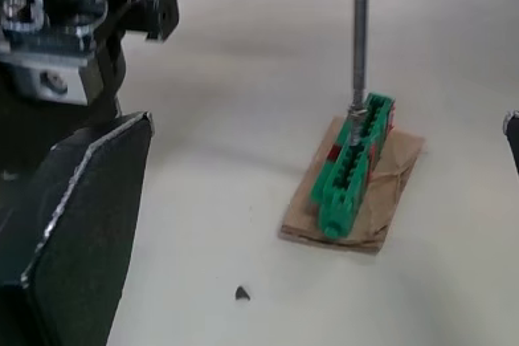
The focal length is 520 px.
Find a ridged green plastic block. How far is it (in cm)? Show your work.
Position in the image: (338, 191)
Opposite edges: (329, 156), (371, 172)
Span in pixels = sqrt((371 - 329)^2 + (172 - 156)^2) = 45 px
Physical span ≈ 1.2 cm
Distance from the camera = focal length * physical span / span in pixels = 520 * 1.2 / 45 = 13.9 cm
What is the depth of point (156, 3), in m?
0.115
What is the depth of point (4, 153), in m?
0.104
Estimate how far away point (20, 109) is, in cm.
10.4
